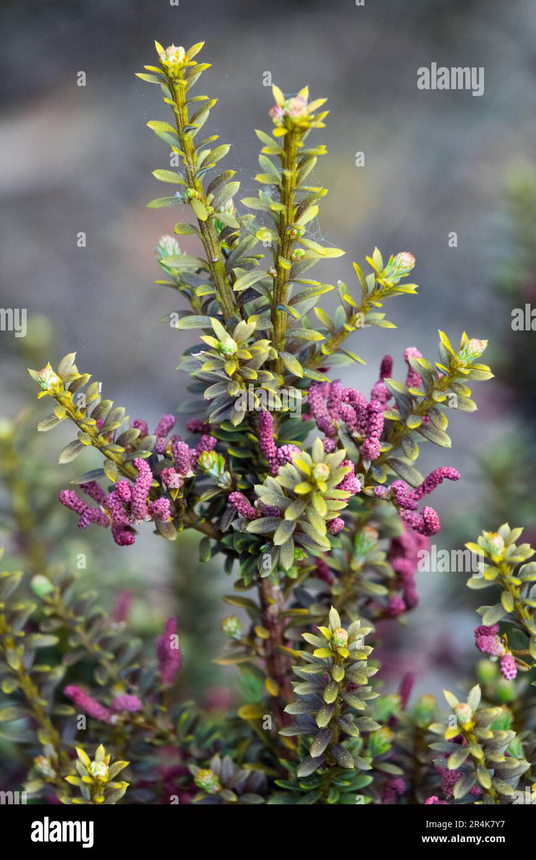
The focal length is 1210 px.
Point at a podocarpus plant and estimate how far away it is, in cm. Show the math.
Pixel: (278, 466)
Edges: (200, 43), (330, 802)
Span in the image = √((330 - 200)² + (802 - 43)²) = 770 px
Physical span ≈ 21.5 cm
Depth = focal length × physical span / span in the image = 1210 × 21.5 / 770 = 33.8 cm
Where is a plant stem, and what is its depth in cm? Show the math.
Pixel: (202, 197)
Edges: (169, 80), (229, 321)
Span in the image = √((229 - 169)² + (321 - 80)²) = 248 px
Physical span ≈ 6.7 cm
Depth = focal length × physical span / span in the image = 1210 × 6.7 / 248 = 32.7 cm
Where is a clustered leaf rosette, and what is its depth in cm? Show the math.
Pixel: (332, 705)
Edges: (319, 798), (337, 612)
Span in the image = √((337 - 319)² + (798 - 612)²) = 187 px
Physical span ≈ 5.1 cm
Depth = focal length × physical span / span in the image = 1210 × 5.1 / 187 = 33.0 cm
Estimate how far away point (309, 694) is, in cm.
33.9
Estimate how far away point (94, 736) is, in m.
0.40
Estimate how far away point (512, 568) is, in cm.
33.2
